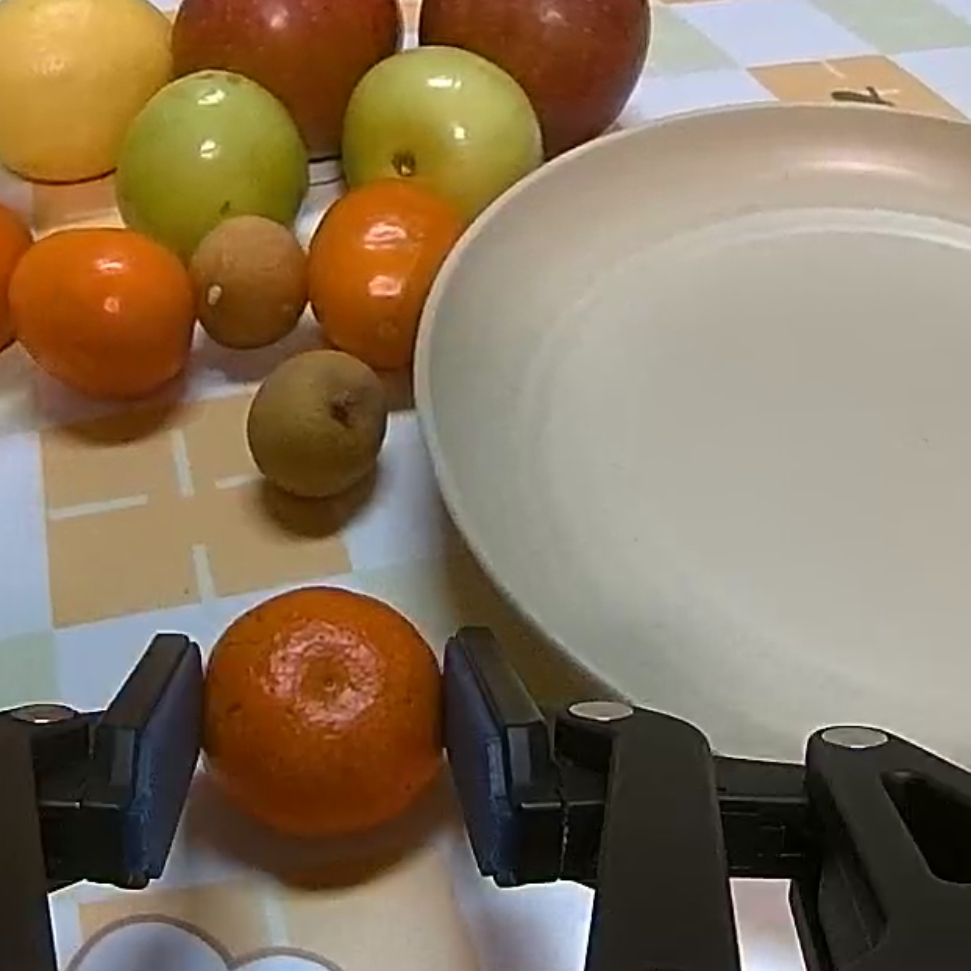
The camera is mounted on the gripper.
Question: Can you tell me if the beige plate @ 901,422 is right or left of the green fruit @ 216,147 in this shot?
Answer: right

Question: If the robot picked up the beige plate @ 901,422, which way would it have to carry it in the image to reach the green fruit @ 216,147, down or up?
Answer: up

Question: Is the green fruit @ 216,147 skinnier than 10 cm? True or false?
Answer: true

